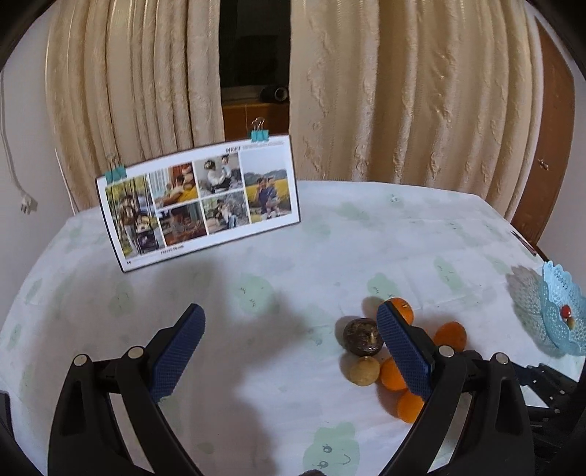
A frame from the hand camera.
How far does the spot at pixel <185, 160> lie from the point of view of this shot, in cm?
26.5 cm
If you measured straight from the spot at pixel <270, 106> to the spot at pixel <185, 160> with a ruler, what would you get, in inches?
17.5 in
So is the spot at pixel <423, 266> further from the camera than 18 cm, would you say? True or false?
True
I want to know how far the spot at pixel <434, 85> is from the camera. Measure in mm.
473 mm
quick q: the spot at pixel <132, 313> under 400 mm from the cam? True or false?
True
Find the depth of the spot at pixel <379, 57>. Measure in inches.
18.7 in
